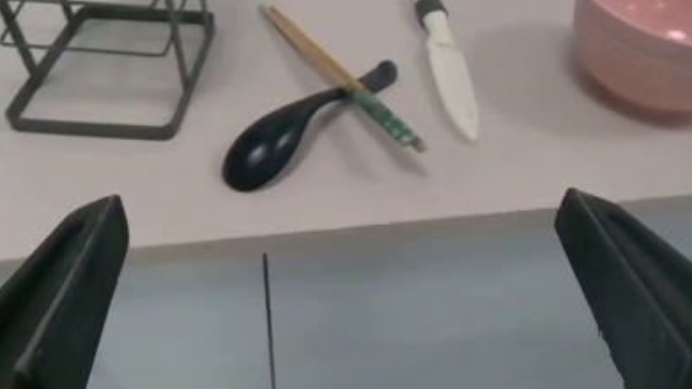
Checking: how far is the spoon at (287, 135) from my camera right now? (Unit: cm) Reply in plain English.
Roughly 35.9cm from the viewpoint.

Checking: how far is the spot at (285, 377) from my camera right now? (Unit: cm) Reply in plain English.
Roughly 50.8cm from the viewpoint.

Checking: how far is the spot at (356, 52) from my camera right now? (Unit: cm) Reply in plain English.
Roughly 47.5cm from the viewpoint.

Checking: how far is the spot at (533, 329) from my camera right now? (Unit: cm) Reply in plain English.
Roughly 52.6cm from the viewpoint.

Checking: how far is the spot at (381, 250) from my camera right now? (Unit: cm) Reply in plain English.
Roughly 38.0cm from the viewpoint.

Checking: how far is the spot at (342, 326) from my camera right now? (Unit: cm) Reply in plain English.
Roughly 45.3cm from the viewpoint.

